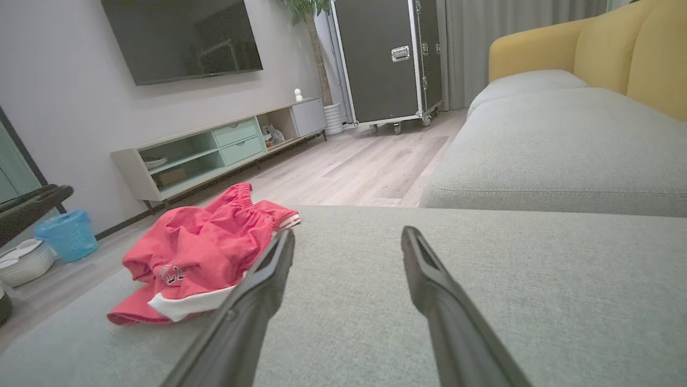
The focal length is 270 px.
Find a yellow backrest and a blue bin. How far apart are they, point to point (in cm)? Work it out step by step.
Yellow backrest: at (607, 39), depth ≈ 121.0 cm
Blue bin: at (65, 231), depth ≈ 142.3 cm
Gap across the image ≈ 300.3 cm
Depth gap = 142.3 - 121.0 = 21.3 cm
Straight-line distance = √(gap across the image² + depth gap²) = √(300.3² + 21.3²) = 301.1 cm
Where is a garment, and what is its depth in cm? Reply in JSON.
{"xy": [199, 249], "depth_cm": 28.1}
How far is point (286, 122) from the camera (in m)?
2.69
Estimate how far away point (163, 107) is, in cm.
196.3
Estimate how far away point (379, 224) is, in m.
0.38
